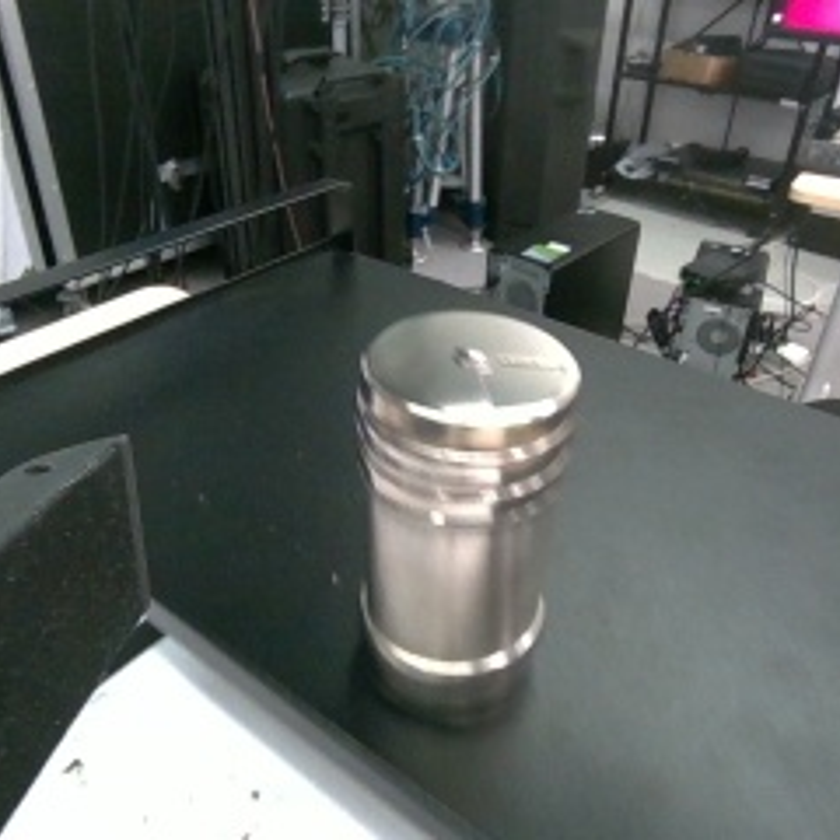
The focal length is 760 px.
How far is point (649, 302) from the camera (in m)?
2.225
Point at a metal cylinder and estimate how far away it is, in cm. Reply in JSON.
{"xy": [470, 509], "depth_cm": 13.6}
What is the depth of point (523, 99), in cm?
220.9
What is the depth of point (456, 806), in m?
0.152
